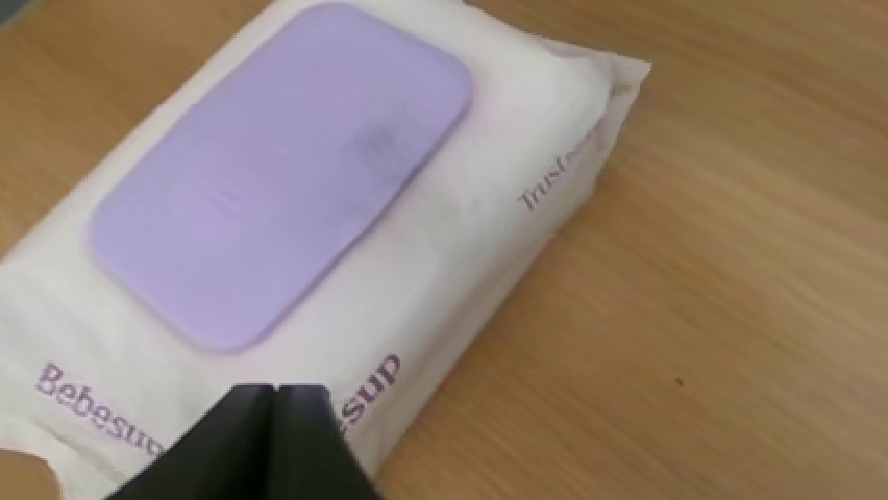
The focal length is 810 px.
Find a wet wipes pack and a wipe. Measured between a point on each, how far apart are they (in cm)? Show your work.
Wet wipes pack: pixel (330, 209), depth ≈ 21.3 cm
Wipe: pixel (55, 369), depth ≈ 22.4 cm
Offset across the image ≈ 8.9 cm
Depth offset = 22.4 - 21.3 = 1.1 cm
Total distance = √(offset across the image² + depth offset²) = √(8.9² + 1.1²) = 9.0 cm
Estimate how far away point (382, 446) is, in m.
0.232
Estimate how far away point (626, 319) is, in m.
0.268
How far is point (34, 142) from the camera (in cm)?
33.5
